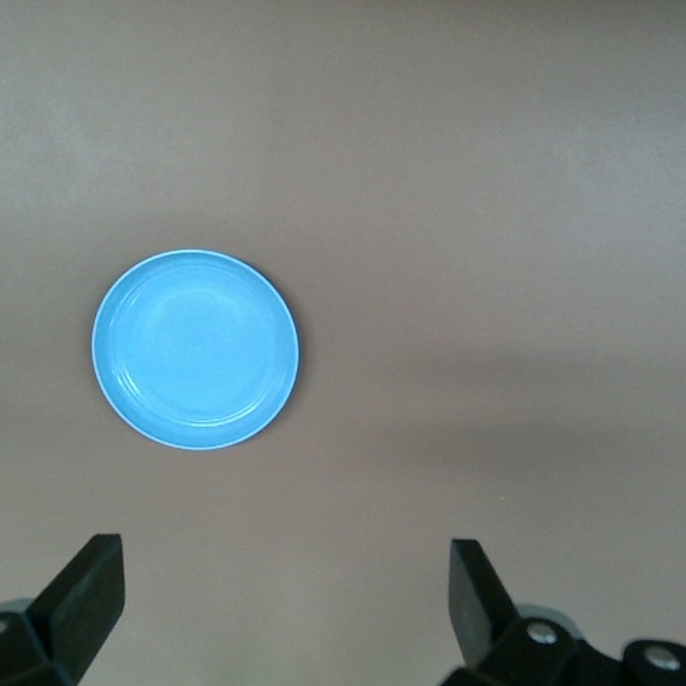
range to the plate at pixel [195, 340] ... 55.1 centimeters
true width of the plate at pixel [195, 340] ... 19.7 centimeters
